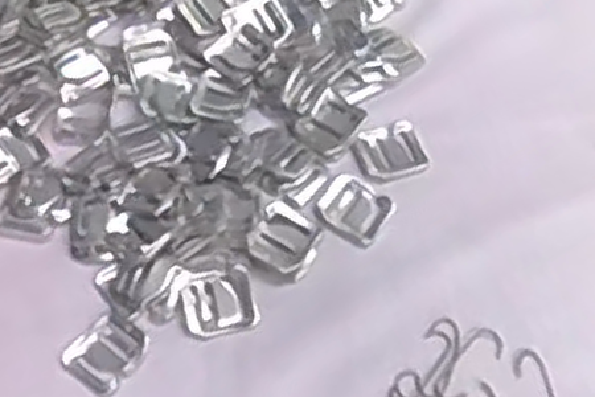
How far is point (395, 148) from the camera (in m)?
0.542
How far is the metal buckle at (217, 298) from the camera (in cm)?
49.2
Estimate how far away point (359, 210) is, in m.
0.521
